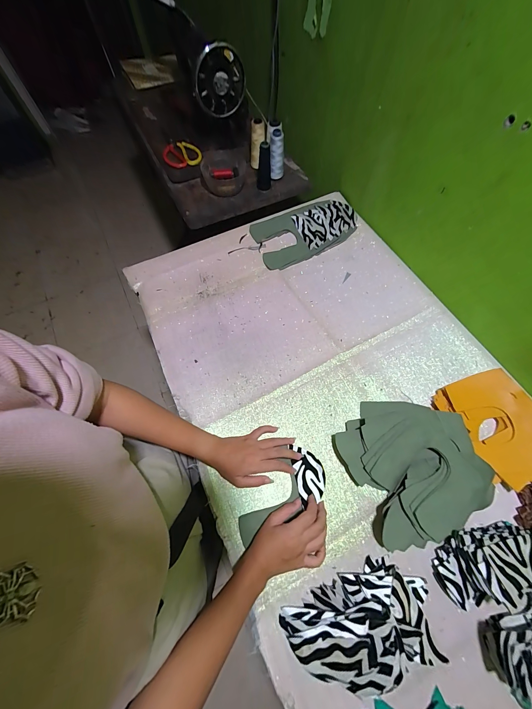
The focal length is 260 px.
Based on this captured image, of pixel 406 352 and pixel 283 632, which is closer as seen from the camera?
pixel 283 632

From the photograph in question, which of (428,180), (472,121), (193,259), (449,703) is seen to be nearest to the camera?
(449,703)

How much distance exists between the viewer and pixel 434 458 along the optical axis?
0.426 m

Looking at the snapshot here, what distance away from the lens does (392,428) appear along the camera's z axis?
0.447m

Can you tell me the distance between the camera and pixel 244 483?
1.421ft

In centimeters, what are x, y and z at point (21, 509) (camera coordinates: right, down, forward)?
(-15.8, 10.0, 16.9)

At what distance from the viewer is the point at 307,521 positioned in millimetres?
391

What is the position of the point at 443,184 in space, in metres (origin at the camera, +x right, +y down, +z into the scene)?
(0.337, -0.322, 0.495)

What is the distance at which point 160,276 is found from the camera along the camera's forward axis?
2.028 ft

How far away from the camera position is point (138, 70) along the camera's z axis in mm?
970

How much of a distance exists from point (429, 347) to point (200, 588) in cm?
58.4

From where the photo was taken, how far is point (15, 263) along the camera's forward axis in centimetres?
144.8

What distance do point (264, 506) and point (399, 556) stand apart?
221mm

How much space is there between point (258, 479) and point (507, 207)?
1.957 ft

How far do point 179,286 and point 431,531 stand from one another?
0.666 m

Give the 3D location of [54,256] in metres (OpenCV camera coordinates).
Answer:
(-1.231, -0.569, 1.522)

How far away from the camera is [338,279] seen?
628 mm

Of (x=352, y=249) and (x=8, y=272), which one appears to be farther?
(x=8, y=272)

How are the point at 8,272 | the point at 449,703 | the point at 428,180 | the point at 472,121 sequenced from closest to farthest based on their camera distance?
the point at 449,703
the point at 472,121
the point at 428,180
the point at 8,272

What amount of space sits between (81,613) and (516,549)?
522mm

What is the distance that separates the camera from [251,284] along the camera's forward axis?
0.626 m

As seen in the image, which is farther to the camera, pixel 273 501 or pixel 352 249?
pixel 352 249

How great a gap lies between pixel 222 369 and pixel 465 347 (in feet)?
1.684
